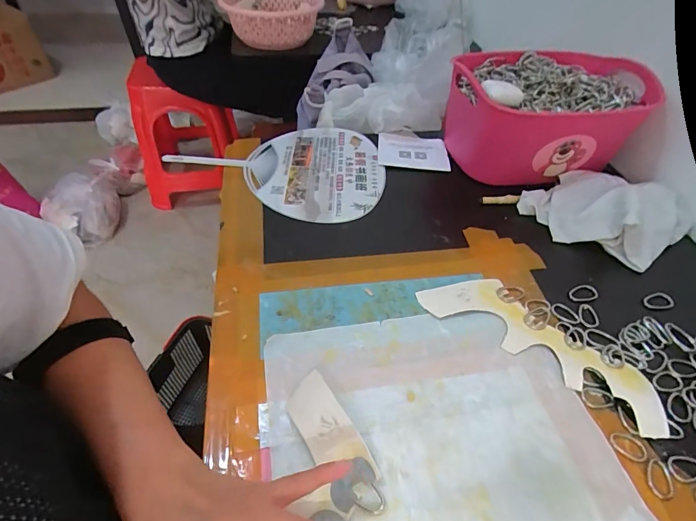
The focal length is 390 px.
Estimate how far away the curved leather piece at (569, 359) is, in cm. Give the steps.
Edges: (417, 292), (669, 438)
Physical size ≈ 28.9 cm
Apparent size = √((669 − 417)² + (438 − 292)²) = 291 px
Depth = focal length × physical size ÷ apparent size = 390 × 28.9 ÷ 291 = 38.7 cm
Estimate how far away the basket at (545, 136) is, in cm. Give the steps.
Edges: (448, 100), (665, 100)
Physical size ≈ 32.2 cm
Apparent size = 665 − 448 = 217 px
Depth = focal length × physical size ÷ apparent size = 390 × 32.2 ÷ 217 = 57.9 cm
